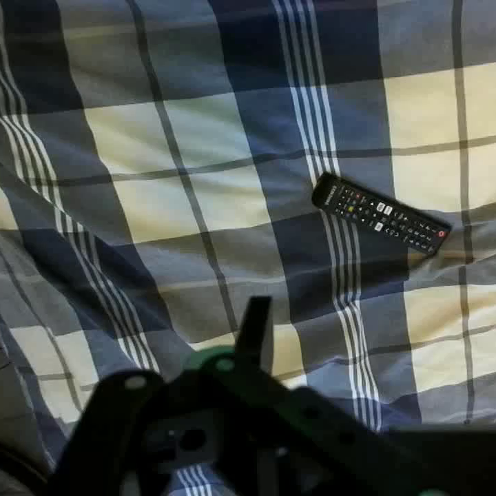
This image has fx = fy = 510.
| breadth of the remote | 1.7 inches |
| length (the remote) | 6.7 inches |
